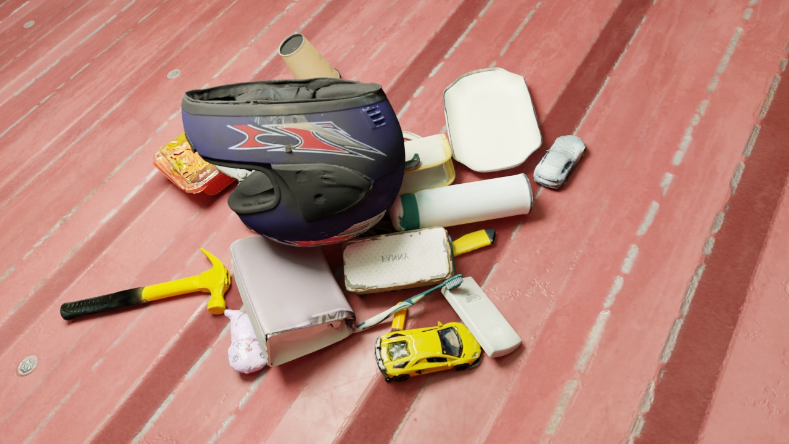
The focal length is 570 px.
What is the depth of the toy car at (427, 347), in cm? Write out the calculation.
Endpoints: (376, 362), (479, 343)
True span: about 14.8 cm
Apparent span = sqrt((479 - 376)^2 + (362 - 343)^2) = 105 px
Distance = focal length * true span / apparent span = 570 * 14.8 / 105 = 80.3 cm
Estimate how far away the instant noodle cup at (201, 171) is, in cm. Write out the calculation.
Endpoints: (153, 158), (249, 172)
True span: about 19.2 cm
Apparent span = sqrt((249 - 153)^2 + (172 - 158)^2) = 97 px
Distance = focal length * true span / apparent span = 570 * 19.2 / 97 = 112.8 cm
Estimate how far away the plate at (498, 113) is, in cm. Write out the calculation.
Endpoints: (492, 67), (492, 171)
True span: about 19.4 cm
Apparent span = 171 - 67 = 104 px
Distance = focal length * true span / apparent span = 570 * 19.4 / 104 = 106.3 cm
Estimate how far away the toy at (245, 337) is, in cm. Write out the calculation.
Endpoints: (226, 309), (252, 372)
True span: about 10.6 cm
Apparent span = sqrt((252 - 226)^2 + (372 - 309)^2) = 68 px
Distance = focal length * true span / apparent span = 570 * 10.6 / 68 = 88.9 cm
